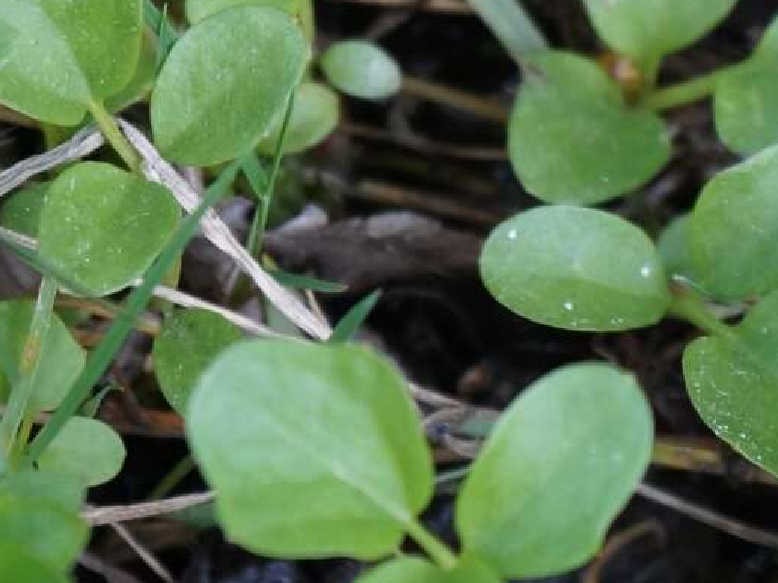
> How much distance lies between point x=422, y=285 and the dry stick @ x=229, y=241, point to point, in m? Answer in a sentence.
That's roughly 0.055 metres.
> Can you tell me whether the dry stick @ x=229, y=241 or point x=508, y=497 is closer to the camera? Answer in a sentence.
It looks like point x=508, y=497 is nearer.
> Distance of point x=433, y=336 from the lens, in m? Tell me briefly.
Estimated at 0.309 metres.
